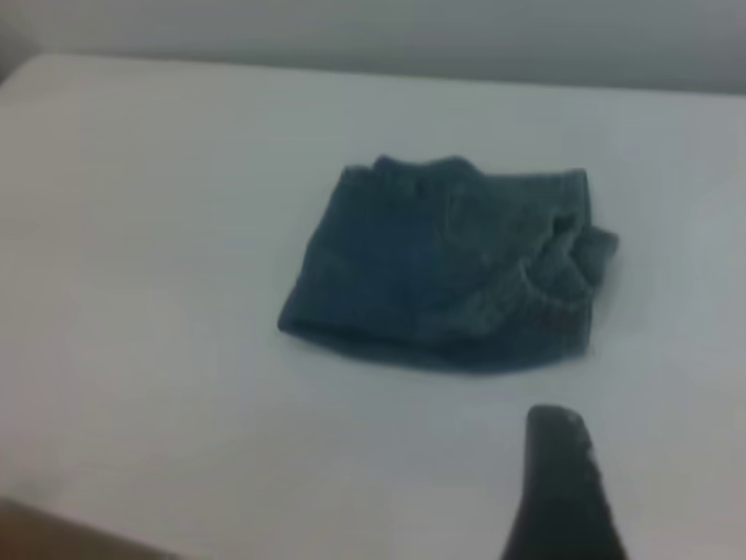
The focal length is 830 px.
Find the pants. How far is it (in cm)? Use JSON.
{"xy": [451, 266], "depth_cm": 68.9}
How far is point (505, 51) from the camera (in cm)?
92.0
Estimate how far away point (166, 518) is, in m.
0.618
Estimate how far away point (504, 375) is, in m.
0.647
